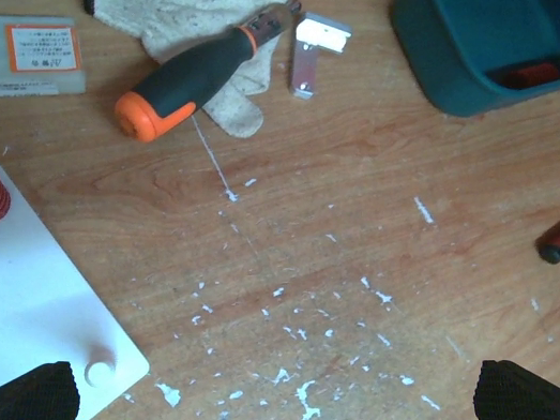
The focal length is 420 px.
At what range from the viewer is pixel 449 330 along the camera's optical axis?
0.343 m

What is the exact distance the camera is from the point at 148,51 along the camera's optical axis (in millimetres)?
312

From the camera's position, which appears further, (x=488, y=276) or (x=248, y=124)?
(x=488, y=276)

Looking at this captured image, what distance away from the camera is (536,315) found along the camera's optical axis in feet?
1.249

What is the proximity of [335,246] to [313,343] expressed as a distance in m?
0.076

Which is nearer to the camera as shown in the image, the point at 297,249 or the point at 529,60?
the point at 297,249

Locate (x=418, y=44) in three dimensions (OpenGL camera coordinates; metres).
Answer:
(0.125, 0.150, -0.388)

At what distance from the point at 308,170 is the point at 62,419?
0.901 ft

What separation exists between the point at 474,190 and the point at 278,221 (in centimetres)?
20.3

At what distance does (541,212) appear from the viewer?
420 mm

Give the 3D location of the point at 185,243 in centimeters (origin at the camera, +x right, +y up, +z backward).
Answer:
(-6.6, -2.4, -29.0)

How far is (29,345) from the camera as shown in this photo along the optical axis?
22.8 centimetres

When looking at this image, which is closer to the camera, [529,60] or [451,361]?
[451,361]

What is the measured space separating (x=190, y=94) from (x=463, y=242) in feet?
0.868

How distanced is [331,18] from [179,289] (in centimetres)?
28.1

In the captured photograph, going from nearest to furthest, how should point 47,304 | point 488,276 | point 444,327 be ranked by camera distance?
point 47,304, point 444,327, point 488,276

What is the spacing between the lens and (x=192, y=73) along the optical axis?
11.20 inches

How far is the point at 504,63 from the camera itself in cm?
45.8

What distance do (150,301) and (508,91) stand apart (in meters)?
0.326

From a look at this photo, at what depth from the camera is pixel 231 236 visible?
303mm

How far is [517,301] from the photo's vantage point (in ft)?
1.239

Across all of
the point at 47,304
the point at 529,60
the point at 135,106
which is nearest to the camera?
the point at 47,304

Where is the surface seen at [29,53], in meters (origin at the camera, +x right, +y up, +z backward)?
(-0.163, 0.102, -0.272)
